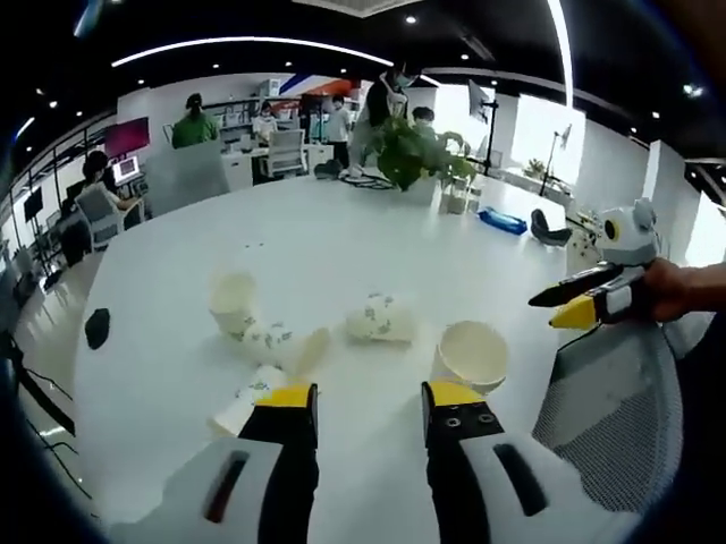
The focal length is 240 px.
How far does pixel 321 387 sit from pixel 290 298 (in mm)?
165

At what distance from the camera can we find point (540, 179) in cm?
277.4

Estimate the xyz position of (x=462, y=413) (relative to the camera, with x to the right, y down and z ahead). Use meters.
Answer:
(0.036, 0.055, 0.075)

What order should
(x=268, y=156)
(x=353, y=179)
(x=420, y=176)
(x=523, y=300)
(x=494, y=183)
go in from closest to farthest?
(x=523, y=300), (x=420, y=176), (x=353, y=179), (x=494, y=183), (x=268, y=156)

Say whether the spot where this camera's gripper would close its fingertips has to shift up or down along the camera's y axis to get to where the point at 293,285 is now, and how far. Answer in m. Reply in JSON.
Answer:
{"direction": "up", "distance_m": 0.026}

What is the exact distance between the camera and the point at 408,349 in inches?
11.93

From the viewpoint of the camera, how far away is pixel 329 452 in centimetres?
18.3

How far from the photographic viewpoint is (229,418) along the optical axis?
136 millimetres

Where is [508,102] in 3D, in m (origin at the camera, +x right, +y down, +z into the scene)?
(3.073, -3.698, 3.614)

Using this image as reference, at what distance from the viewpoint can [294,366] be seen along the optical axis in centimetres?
20.9

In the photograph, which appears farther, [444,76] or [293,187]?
[444,76]

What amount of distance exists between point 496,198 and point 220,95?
4.930 meters

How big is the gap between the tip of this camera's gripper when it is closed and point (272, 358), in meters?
0.137

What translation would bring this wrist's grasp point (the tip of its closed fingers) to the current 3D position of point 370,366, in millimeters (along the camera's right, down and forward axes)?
(4, 68, 154)

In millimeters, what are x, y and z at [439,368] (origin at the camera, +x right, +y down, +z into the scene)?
(60, 84, 187)

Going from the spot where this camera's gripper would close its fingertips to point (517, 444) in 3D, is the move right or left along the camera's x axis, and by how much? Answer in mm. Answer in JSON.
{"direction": "right", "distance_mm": 48}

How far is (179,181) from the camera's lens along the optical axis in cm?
85.3

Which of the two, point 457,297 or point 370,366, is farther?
point 457,297

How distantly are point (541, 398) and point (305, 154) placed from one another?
10.537 ft

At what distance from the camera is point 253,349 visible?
0.770ft

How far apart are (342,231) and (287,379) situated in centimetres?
42.9

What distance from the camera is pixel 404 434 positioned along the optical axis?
0.205m

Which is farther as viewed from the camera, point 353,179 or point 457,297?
point 353,179

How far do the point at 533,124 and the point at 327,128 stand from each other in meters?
4.231

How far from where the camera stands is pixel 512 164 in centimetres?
415.3

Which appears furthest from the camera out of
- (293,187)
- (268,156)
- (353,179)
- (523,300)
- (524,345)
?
(268,156)

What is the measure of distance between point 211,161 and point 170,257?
826 mm
